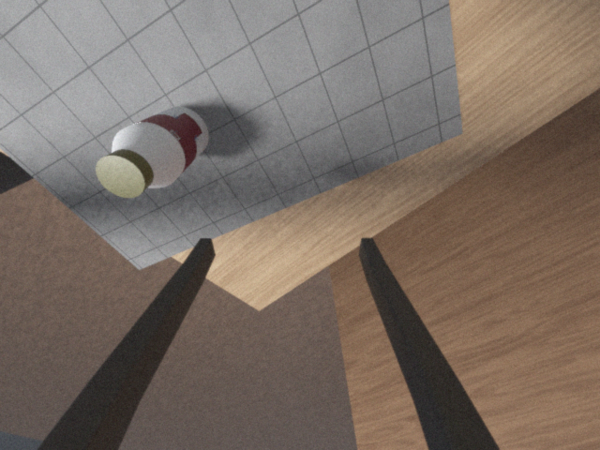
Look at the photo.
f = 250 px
1. Distance between end-effector fingertips and the bottle, in centimetres? Roughly is fine. Answer in JSON.
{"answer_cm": 12}
2. Distance between end-effector fingertips and the surface at (x=42, y=131), in centimetres? Roughly is fine. Answer in JSON.
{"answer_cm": 30}
3. Distance between end-effector fingertips and the surface at (x=495, y=306), in centimetres? Roughly is fine. Answer in JSON.
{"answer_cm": 44}
4. Distance between end-effector fingertips and the surface at (x=274, y=199), in centimetres? Roughly is fine. Answer in JSON.
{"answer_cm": 16}
